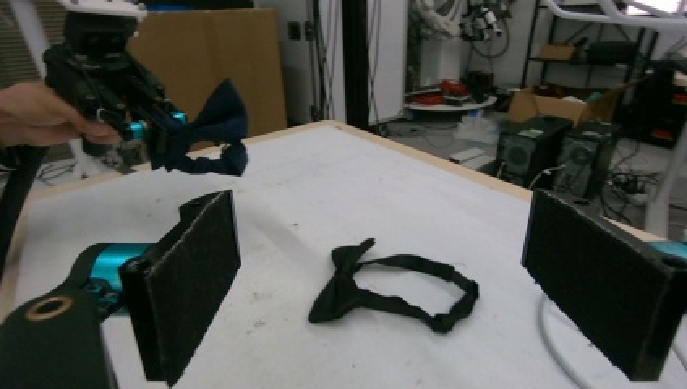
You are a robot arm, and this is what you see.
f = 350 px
[request] In this picture, how far from the camera is the spot at pixel 120,128?
A) 0.29 m
B) 0.57 m
[reply] A)
[request] closest to cam between the spot at pixel 566,106 and the spot at pixel 501,352?
A) the spot at pixel 566,106
B) the spot at pixel 501,352
[reply] B)
[request] If you measured straight from the spot at pixel 501,352 to the spot at pixel 120,128 with a ruler, what would you get?
A) 0.50 m
B) 0.23 m
C) 0.16 m
D) 0.34 m
[reply] D)
[request] What distance is the spot at pixel 39,263 from the camera at?
A) 0.17 m
B) 0.36 m
[reply] B)
[request] how far apart the spot at pixel 362,354 and the spot at pixel 39,263
A) 0.35 m
B) 0.23 m
[reply] A)
[request] Determine whether the spot at pixel 174,331 is positioned at a distance of less than 0.13 m from the camera.
A) No
B) Yes
[reply] B)
[request] Estimate the distance between the camera and the spot at pixel 310,221.
A) 0.70 m
B) 0.41 m
[reply] B)
[request] So how far away from us is the spot at pixel 362,354 in this picture?
A) 0.25 m
B) 0.54 m
[reply] A)
